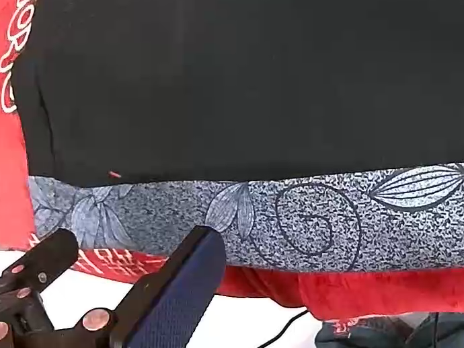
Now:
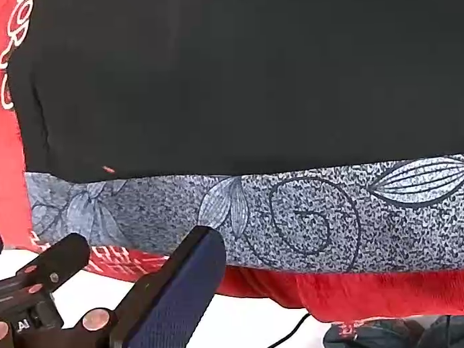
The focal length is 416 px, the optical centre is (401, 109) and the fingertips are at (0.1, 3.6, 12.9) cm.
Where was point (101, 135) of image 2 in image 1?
[105, 138]
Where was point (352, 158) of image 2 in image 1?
[353, 166]
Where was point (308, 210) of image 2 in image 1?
[312, 214]
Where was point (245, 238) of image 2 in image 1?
[250, 240]
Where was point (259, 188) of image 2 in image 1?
[265, 193]
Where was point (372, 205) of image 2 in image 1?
[372, 209]
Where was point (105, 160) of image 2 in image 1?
[110, 164]
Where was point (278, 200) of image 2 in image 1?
[284, 204]
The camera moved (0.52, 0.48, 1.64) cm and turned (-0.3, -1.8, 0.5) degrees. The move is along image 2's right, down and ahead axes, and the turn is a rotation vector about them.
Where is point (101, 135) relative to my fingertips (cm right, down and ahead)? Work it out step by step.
In image 1: (105, 138)
Lens distortion: too large to triangulate
Depth ≈ 22.4 cm
Right of the camera ≈ -20.0 cm
Down from the camera ≈ 1.7 cm
From the fingertips = (right, down, depth) − fingertips = (-20.0, 1.7, 22.4) − (0.1, 3.6, 12.9) = (-20.1, -1.9, 9.5) cm
If I closed now, would that point be between the fingertips? no
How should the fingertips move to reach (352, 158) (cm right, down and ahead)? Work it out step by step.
In image 1: (353, 166)
Lens distortion: small
Without the rotation = (353, 166) rotated by (0.3, 1.8, -0.5) degrees = (367, 164)
Parallax in x = 367 − 352 = 15 px
Pixels from centre = 367 − 401 = -34 px
Depth = (focal length × move right − pixels from centre × move ahead) / parallax = (416 × 0.52 − (-34) × 1.64) / 15 = (216.32 − (-55.76)) / 15 = 272.08 / 15 = 18.1 cm
Right of the camera = (x − centre x) × depth / focal length = (352 − 401) × 18.1 / 416 = -2.1 cm
Down from the camera = (y − centre y) × depth / focal length = (158 − 109) × 18.1 / 416 = 2.1 cm
From the fingertips = (right, down, depth) − fingertips = (-2.1, 2.1, 18.1) − (0.1, 3.6, 12.9) = (-2.2, -1.5, 5.2) cm
If I closed now, would that point be between the fingertips? no
